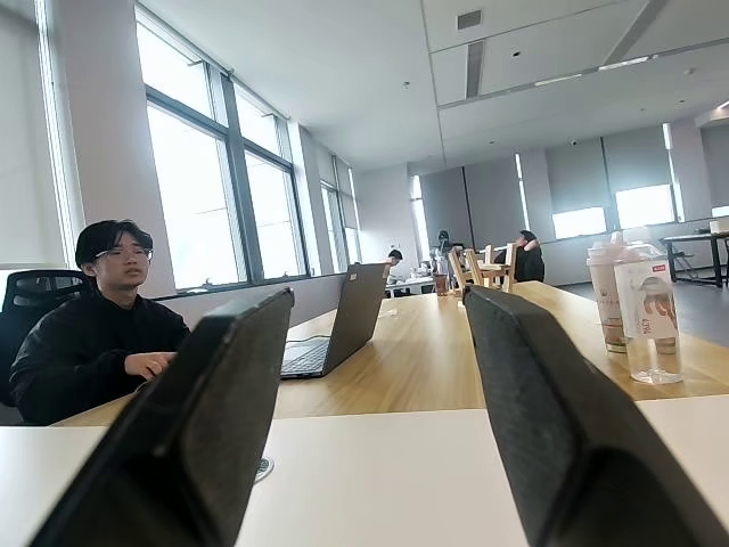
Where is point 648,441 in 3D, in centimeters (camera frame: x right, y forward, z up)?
(4.3, 5.3, -2.3)

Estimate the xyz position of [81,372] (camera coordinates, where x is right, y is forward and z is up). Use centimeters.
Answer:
(-72.1, 87.0, -20.6)

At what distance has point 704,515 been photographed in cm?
4.3

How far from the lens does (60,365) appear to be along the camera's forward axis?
0.915 meters

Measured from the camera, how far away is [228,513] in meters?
0.069

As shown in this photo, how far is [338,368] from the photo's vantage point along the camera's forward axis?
723 mm

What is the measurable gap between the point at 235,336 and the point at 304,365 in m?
0.738

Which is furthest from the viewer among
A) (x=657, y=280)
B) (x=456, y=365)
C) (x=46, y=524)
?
(x=456, y=365)

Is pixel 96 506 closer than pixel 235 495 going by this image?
Yes

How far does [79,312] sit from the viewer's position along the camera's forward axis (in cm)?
103.3

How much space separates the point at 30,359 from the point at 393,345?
0.962 meters

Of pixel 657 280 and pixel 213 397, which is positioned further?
pixel 657 280

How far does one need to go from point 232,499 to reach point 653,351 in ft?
1.810

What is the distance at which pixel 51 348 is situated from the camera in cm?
94.1

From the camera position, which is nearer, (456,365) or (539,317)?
(539,317)

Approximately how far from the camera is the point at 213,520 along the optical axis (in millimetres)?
65

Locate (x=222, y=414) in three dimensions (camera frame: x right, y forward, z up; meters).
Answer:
(-0.027, 0.065, -0.023)

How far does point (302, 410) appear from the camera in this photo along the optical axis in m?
0.529

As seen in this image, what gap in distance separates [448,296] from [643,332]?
1.420 m

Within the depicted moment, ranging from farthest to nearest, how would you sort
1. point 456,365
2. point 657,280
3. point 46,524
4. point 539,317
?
1. point 456,365
2. point 657,280
3. point 539,317
4. point 46,524

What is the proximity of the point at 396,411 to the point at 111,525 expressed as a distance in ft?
1.462

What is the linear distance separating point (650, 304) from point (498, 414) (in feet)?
1.589

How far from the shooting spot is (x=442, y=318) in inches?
47.93
